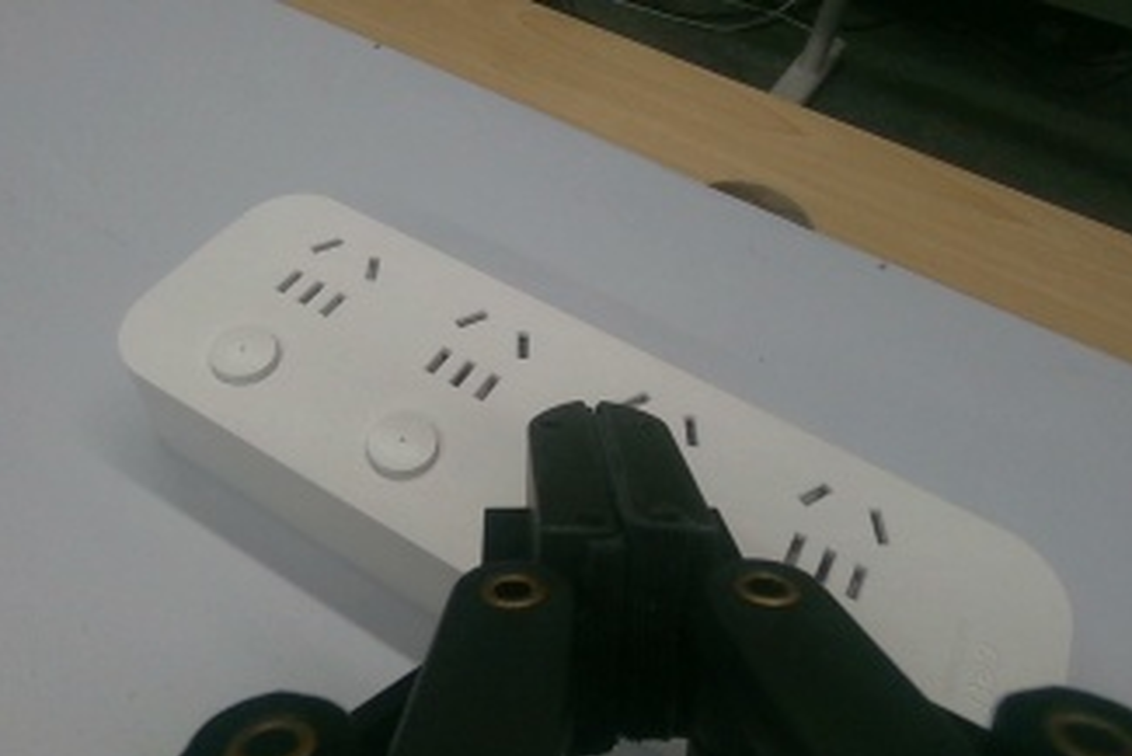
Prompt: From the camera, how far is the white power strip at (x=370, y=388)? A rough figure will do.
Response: 160 millimetres.

